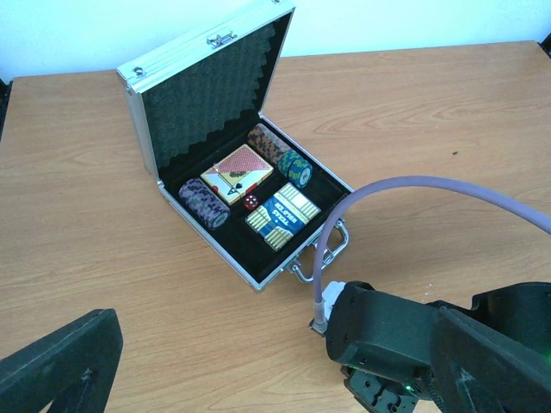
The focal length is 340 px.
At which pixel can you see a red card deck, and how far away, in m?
(237, 172), 0.506 m

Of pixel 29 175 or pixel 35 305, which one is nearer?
pixel 35 305

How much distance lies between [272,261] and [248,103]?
24.0cm

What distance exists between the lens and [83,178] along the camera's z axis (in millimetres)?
509

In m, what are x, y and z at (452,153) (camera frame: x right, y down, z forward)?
(0.321, -0.097, 0.596)

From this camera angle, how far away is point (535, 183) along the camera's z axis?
0.580 meters

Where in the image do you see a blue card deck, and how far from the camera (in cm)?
(281, 215), 47.9 cm

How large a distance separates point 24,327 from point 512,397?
0.500 meters

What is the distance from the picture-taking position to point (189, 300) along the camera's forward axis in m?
0.438

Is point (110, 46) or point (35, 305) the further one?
point (110, 46)

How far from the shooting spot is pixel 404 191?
1.799ft

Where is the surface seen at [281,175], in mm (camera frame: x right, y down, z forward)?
(15, -50, 522)

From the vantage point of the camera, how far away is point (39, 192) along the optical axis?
0.492 meters

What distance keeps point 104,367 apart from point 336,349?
189mm

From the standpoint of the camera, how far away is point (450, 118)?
2.092 feet

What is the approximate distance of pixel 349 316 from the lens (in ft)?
0.782

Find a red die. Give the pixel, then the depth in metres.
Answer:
[250,201], 0.491 metres

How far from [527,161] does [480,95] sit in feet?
0.539

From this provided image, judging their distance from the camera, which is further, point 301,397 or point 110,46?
point 110,46

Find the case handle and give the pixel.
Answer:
[331, 249]

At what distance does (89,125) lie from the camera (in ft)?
1.830
